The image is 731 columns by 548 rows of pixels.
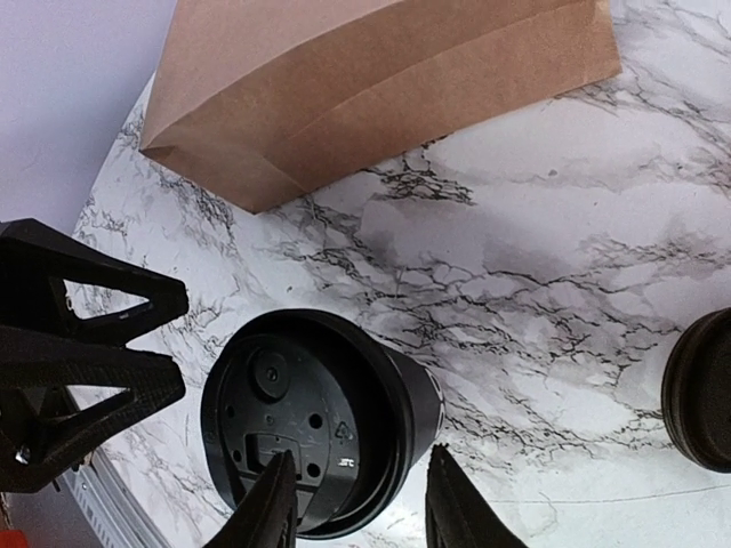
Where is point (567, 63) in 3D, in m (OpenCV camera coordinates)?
(0.139, -0.137, 0.210)

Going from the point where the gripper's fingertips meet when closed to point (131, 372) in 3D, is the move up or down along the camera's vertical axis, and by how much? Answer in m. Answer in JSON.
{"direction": "up", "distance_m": 0.022}

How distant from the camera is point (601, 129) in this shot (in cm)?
21.3

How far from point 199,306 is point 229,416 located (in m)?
0.218

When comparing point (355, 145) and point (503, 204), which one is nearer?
point (503, 204)

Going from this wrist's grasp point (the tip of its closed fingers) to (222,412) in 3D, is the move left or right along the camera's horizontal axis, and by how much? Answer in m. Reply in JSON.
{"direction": "left", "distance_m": 0.051}

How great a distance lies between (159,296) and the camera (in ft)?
0.453

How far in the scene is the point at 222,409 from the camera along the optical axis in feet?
0.443

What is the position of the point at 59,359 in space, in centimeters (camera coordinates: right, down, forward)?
(-8.0, 2.4, 8.4)

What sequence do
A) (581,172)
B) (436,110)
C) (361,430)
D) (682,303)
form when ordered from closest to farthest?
(361,430)
(682,303)
(581,172)
(436,110)

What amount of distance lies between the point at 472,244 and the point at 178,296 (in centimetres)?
17.1

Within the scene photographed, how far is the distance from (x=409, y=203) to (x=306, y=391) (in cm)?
17.4

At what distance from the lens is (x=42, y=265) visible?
0.118m

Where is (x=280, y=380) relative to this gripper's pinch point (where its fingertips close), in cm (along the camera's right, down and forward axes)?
(-2.6, -1.5, 3.2)

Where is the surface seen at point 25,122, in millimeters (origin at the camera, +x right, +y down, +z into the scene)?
(-494, -221, 415)

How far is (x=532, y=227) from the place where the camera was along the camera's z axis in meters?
0.222

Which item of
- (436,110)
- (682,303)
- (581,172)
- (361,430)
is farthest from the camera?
(436,110)

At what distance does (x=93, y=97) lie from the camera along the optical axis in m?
0.489

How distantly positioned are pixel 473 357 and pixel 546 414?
0.181 feet

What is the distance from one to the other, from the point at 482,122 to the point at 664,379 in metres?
0.202

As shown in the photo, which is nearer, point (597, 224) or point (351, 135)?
point (597, 224)

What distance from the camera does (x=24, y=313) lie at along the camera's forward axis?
0.122 meters

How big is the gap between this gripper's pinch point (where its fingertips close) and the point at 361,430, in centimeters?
1.7

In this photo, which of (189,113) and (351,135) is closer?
(189,113)

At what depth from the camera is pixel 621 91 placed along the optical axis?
21.0 centimetres

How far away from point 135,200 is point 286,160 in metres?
0.286

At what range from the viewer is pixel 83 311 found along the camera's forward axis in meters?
0.438
